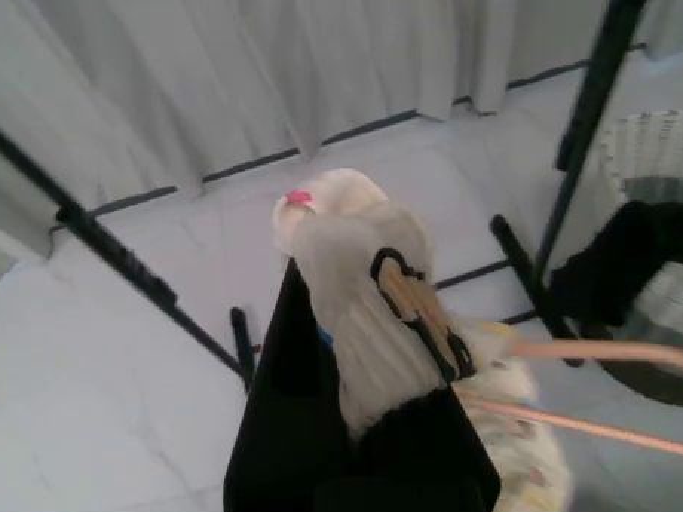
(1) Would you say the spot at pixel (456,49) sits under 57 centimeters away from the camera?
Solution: No
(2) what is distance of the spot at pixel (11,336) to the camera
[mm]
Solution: Approximately 1348 millimeters
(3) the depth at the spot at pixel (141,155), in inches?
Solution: Approximately 53.8 inches
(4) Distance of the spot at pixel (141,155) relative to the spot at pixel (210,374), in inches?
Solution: Approximately 26.5 inches
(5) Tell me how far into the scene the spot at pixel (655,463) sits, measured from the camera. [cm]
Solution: Approximately 98.3 centimeters
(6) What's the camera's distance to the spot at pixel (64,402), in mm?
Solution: Approximately 1222 millimeters
